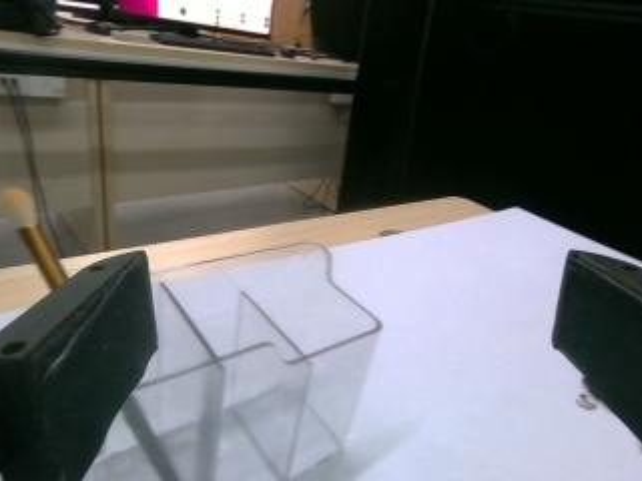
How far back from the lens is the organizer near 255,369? It's about 160 millimetres away.
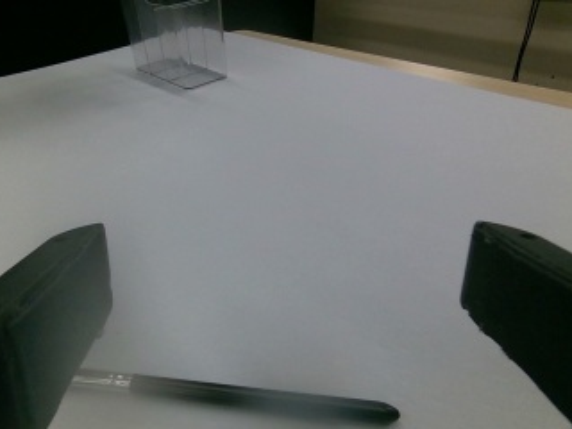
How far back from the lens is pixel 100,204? It's about 259 millimetres away.
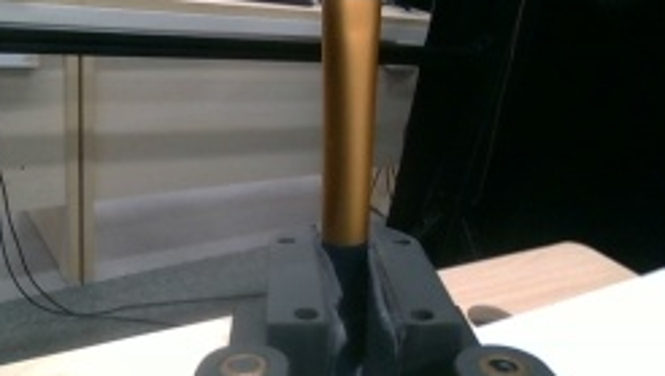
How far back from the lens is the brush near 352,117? It's about 96 millimetres away.
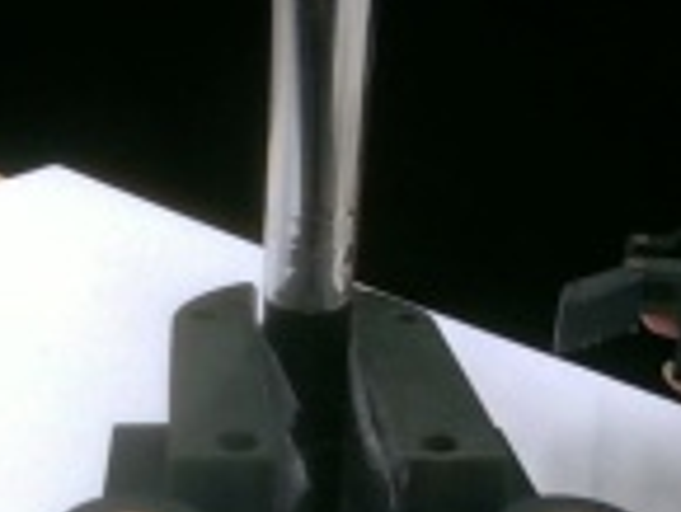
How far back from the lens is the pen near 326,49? It's about 86 millimetres away.
